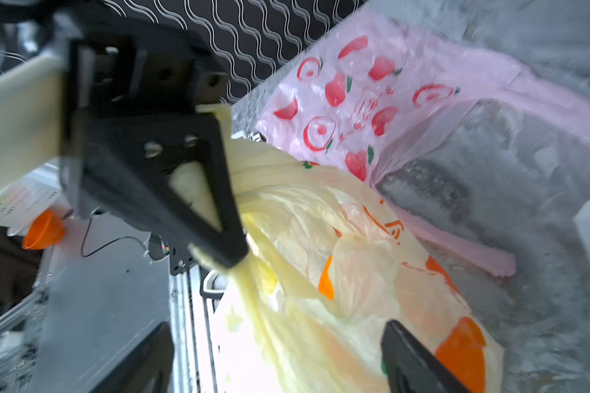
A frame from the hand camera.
Question: If the end effector travels 52 cm straight along where it's pointed, does it stop short of the pink bag @ <366, 103>? Answer yes or no.
Answer: no

Question: Should the end effector go left or right so it's aligned with the pink bag @ <366, 103>?
Answer: right

